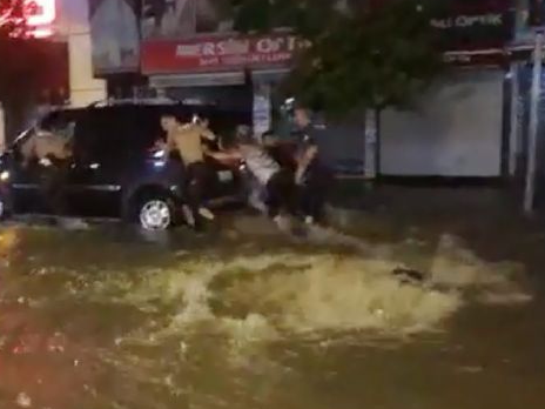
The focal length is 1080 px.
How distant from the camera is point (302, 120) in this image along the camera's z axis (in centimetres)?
1523

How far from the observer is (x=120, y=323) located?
8916mm

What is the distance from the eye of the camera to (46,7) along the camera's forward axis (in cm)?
2382

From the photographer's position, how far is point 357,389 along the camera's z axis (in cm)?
695

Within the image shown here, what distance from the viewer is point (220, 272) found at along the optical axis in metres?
11.0

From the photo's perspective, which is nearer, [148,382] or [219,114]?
[148,382]

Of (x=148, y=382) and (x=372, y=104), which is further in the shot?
(x=372, y=104)

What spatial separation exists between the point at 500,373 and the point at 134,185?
25.8ft

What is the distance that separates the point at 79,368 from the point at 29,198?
8.05 metres

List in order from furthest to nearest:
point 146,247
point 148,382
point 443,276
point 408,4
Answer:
1. point 408,4
2. point 146,247
3. point 443,276
4. point 148,382

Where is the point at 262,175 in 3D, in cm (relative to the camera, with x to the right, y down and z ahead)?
(-13, -38, 1429)

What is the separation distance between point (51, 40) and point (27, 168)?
956cm

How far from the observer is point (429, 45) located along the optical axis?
16881mm

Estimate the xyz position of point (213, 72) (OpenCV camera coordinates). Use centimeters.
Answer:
(-116, -259, 2116)

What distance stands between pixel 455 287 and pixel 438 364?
2.80 m

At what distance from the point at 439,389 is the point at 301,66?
10639mm

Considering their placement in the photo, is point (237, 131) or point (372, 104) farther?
point (372, 104)

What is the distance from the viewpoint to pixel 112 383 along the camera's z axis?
23.4 feet

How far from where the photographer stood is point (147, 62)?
2204 cm

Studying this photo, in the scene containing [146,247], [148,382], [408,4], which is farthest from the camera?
[408,4]

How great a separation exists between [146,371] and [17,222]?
8.69m

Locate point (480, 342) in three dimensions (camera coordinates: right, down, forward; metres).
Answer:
(1.57, 1.04, 8.21)

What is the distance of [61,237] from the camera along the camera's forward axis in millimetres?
13924
